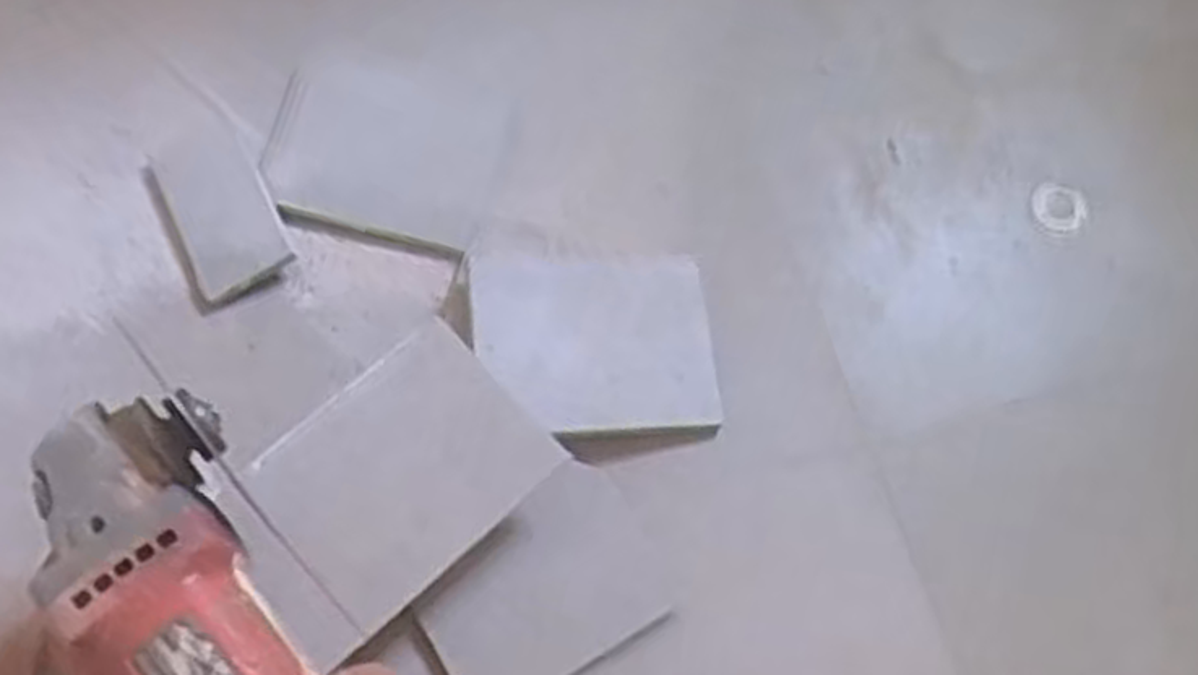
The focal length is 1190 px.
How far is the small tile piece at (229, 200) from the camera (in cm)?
62.9
